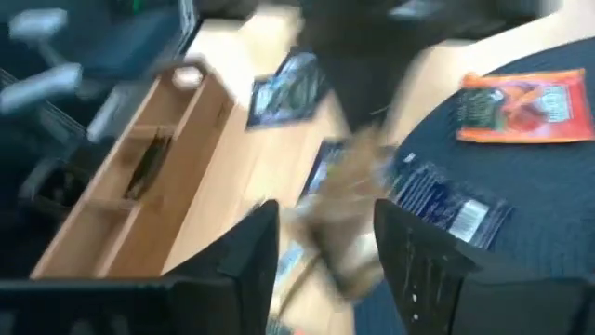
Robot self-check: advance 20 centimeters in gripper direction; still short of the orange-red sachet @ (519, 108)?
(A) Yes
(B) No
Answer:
B
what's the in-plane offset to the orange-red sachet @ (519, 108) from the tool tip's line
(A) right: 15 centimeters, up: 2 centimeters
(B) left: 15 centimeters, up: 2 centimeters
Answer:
A
